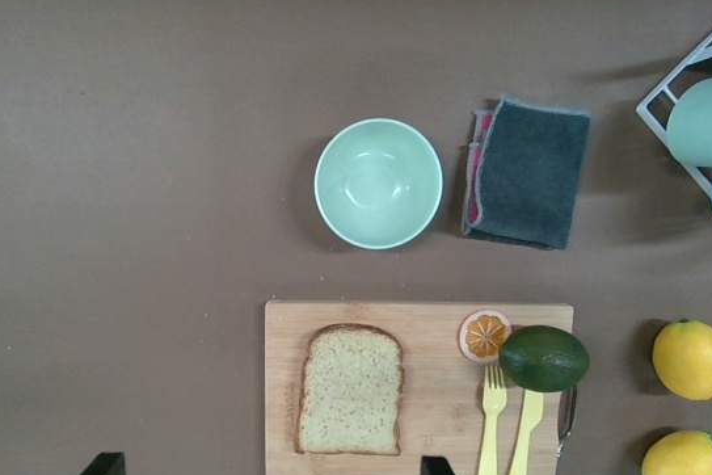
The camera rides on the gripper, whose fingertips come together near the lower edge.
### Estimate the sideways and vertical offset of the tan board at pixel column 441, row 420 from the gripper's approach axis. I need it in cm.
Right: 15.7 centimeters and down: 13.4 centimeters

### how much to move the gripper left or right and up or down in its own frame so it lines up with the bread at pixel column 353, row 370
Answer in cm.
Right: 5.8 centimeters and down: 7.2 centimeters

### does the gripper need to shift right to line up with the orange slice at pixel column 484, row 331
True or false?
True

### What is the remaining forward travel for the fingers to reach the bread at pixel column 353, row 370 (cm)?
36.0 centimeters

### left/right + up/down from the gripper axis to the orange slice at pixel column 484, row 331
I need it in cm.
Right: 19.6 centimeters and down: 3.3 centimeters

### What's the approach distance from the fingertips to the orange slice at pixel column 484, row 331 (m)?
0.366 meters

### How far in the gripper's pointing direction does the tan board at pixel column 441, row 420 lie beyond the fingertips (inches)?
14.9 inches

